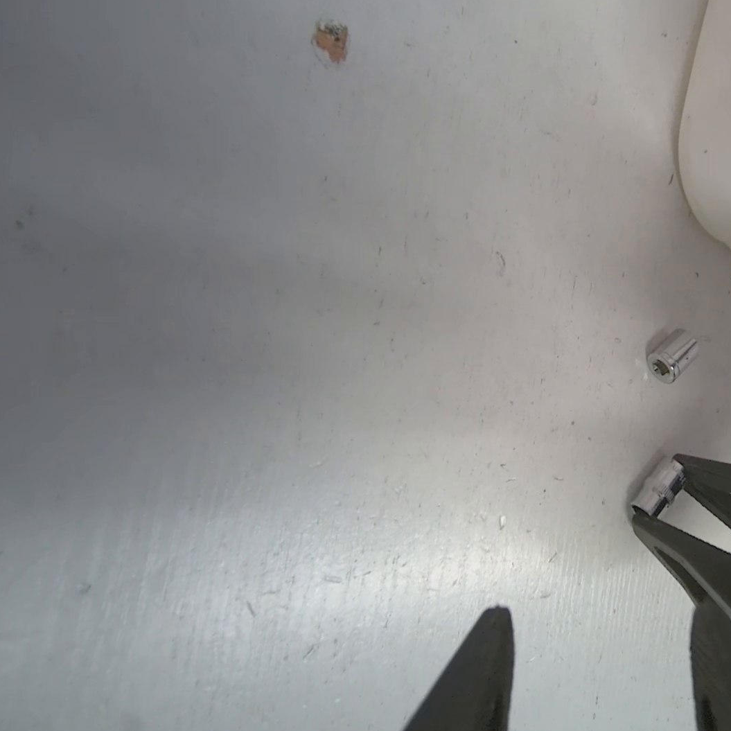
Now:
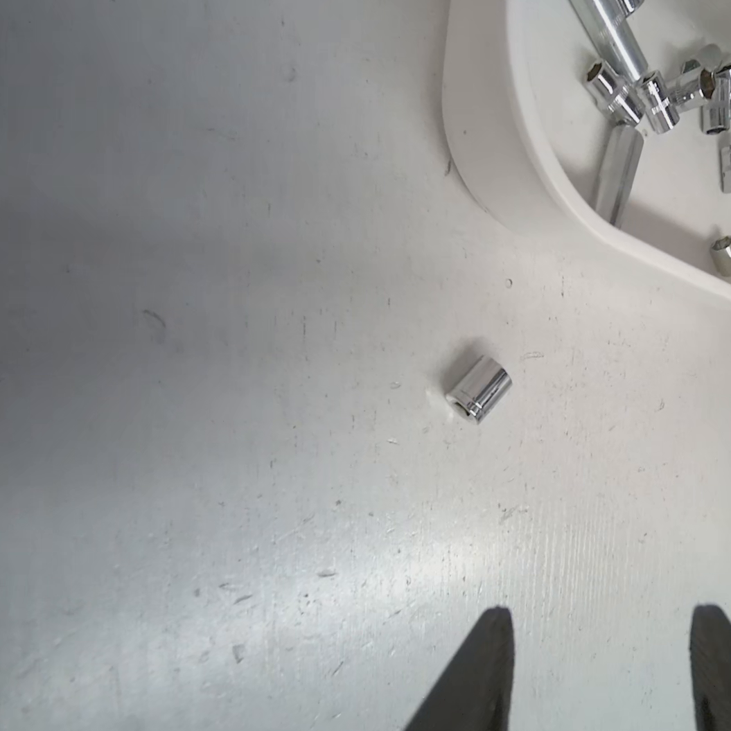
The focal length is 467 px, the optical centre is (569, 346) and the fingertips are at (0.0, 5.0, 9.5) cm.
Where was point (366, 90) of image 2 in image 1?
[633, 115]
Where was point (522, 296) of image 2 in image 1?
[703, 288]
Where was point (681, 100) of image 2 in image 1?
out of view
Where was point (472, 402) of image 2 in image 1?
[673, 364]
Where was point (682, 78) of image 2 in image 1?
out of view
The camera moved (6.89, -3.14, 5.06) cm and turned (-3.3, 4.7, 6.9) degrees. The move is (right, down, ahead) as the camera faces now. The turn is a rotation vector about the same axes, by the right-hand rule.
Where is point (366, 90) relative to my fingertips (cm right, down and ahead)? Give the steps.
Match in image 1: (633, 115)
Lens distortion: small
Without the rotation = (633, 115) rotated by (3.3, -4.7, -6.9) degrees = (565, 78)
Parallax in x = 565 − 366 = 199 px
Pixels from centre = 565 − 569 = -4 px
Depth = (focal length × move right − pixels from centre × move ahead) ÷ parallax = (467 × 6.89 − (-4) × 5.06) ÷ 199 = (3217.63 − (-20.24)) ÷ 199 = 3237.87 ÷ 199 = 16.3 cm
Right of the camera ≈ -7.1 cm
Down from the camera ≈ -8.4 cm
Offset = (right, down, depth) − fingertips = (-7.1, -8.4, 16.3) − (0.0, 5.0, 9.5) = (-7.1, -13.4, 6.8) cm
If I closed now, would that point be between the fingertips? no
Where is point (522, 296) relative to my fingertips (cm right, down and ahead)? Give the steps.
Match in image 1: (703, 288)
Lens distortion: small
Without the rotation = (703, 288) rotated by (3.3, -4.7, -6.9) degrees = (654, 249)
Parallax in x = 654 − 522 = 132 px
Pixels from centre = 654 − 569 = 85 px
Depth = (focal length × move right − pixels from centre × move ahead) ÷ parallax = (467 × 6.89 − 85 × 5.06) ÷ 132 = (3217.63 − 430.1) ÷ 132 = 2787.53 ÷ 132 = 21.1 cm
Right of the camera ≈ -2.2 cm
Down from the camera ≈ -2.1 cm
Offset = (right, down, depth) − fingertips = (-2.2, -2.1, 21.1) − (0.0, 5.0, 9.5) = (-2.2, -7.1, 11.6) cm
If I closed now, would that point be between the fingertips? no
